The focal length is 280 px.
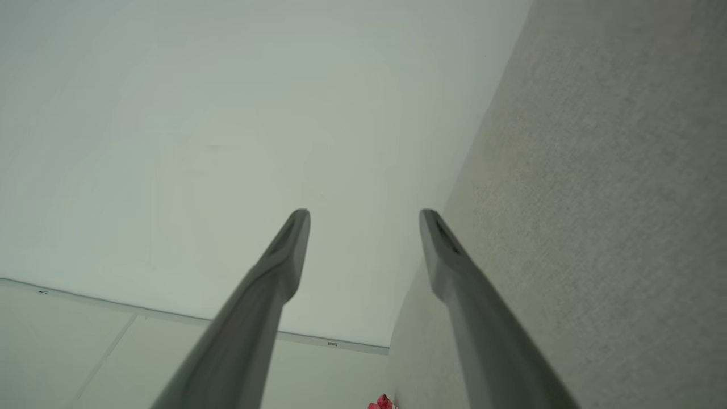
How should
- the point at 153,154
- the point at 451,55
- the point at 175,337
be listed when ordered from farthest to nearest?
the point at 175,337 > the point at 153,154 > the point at 451,55

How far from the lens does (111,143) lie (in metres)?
0.669

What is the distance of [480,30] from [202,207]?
0.781m

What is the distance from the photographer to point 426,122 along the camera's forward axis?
1.886ft

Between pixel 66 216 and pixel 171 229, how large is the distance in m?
0.357

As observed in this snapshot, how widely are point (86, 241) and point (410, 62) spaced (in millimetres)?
1156

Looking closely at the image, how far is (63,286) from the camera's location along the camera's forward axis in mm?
1030

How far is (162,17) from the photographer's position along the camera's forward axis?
1.656 ft

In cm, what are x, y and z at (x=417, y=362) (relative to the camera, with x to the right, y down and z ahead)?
(9.1, 26.3, 44.9)

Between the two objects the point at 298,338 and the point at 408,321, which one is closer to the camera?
the point at 408,321

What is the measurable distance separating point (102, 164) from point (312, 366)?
3.091 ft

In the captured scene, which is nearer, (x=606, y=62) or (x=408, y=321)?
(x=606, y=62)

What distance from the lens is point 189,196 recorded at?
75.1 centimetres

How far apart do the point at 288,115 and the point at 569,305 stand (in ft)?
1.867

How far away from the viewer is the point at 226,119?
611 mm

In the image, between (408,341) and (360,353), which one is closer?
(408,341)

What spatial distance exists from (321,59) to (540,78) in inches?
15.56

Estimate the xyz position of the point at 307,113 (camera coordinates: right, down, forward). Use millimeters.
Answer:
(-114, -189, 587)

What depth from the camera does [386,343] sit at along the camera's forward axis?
1116mm

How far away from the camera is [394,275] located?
86.5 centimetres

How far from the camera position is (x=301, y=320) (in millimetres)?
1066

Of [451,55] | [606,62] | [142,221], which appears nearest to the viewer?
[606,62]

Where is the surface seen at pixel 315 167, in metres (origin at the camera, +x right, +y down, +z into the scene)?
(-0.110, -0.084, 0.662)
